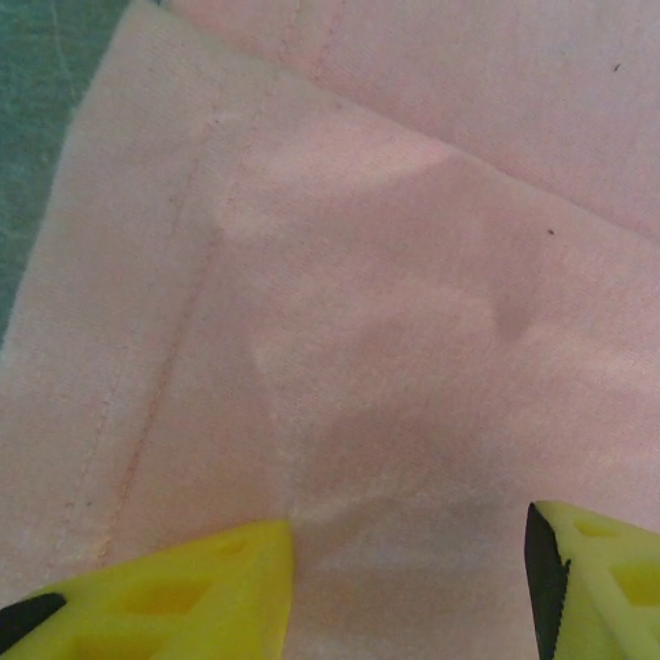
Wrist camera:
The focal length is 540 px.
(1) how should u move the fingers to reach the pink fabric @ column 296, row 310 (side, height, depth)
a) left: 2.0 centimetres, then up: 3.5 centimetres, then forward: 1.6 centimetres
b) left: 2.0 centimetres, then down: 3.5 centimetres, then forward: 1.6 centimetres
Solution: a)
